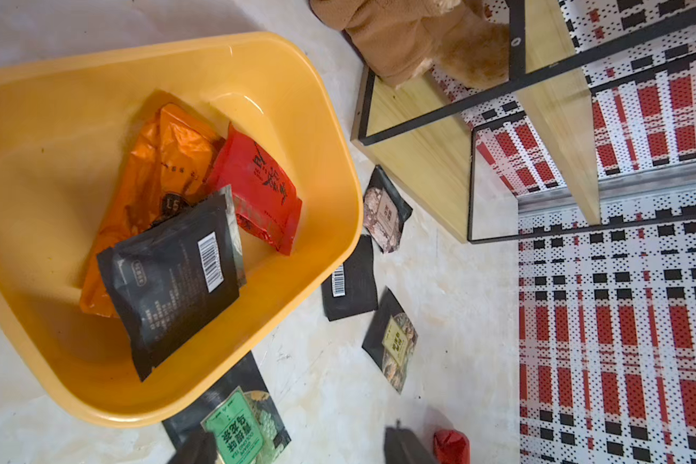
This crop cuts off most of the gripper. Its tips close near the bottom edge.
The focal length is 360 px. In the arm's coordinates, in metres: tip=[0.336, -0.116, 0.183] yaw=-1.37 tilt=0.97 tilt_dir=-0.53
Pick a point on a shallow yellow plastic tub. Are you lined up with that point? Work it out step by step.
Shallow yellow plastic tub: pixel (31, 136)
Going straight down, the gripper lands at: (121, 385)
Gap right in the image ≈ -0.049 m
Gap up in the image ≈ 0.125 m
Image right, in the arm's axes = (cos(yaw), sin(yaw)) = (cos(-1.37), sin(-1.37)) = (0.199, -0.980)
Image up, in the arm's axes = (-sin(yaw), cos(yaw)) = (0.980, 0.199)
Move = gap right * image right + gap up * image up = -0.049 * (0.199, -0.980) + 0.125 * (0.980, 0.199) = (0.113, 0.073) m
New position = tip + move = (0.336, -0.116) + (0.113, 0.073) = (0.449, -0.043) m
Distance to move = sqrt(0.113^2 + 0.073^2) = 0.135 m
Lined up (within 0.02 m)? 0.135 >= 0.02, so no
